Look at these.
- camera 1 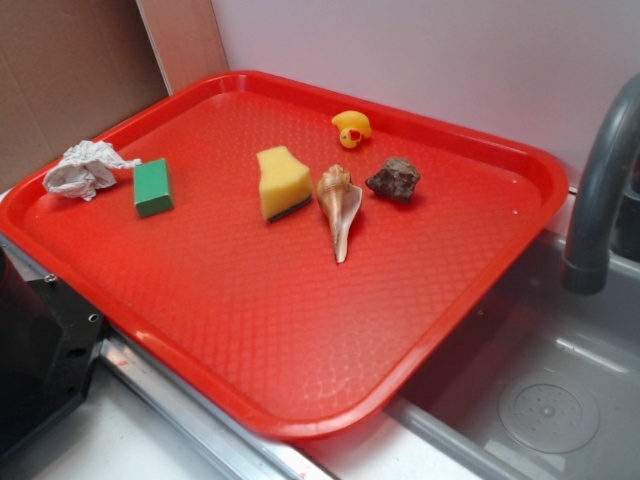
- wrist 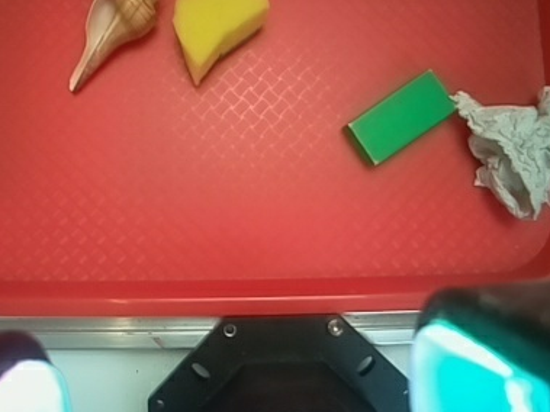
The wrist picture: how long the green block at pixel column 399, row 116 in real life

6.7 centimetres

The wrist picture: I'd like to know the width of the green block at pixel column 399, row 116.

3.1 centimetres

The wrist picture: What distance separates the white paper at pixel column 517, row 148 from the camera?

27.8 centimetres

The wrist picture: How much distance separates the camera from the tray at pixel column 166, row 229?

29.4 centimetres

